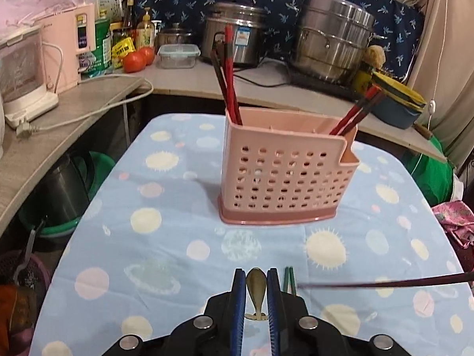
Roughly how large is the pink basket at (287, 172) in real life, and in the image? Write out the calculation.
Actual size ≈ 15.9 cm
Opposite edges: (284, 224), (295, 111)
Size in the image = √((295 - 284)² + (224 - 111)²) = 114 px
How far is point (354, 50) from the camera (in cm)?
66.1
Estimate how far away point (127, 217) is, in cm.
31.1
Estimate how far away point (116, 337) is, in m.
0.201
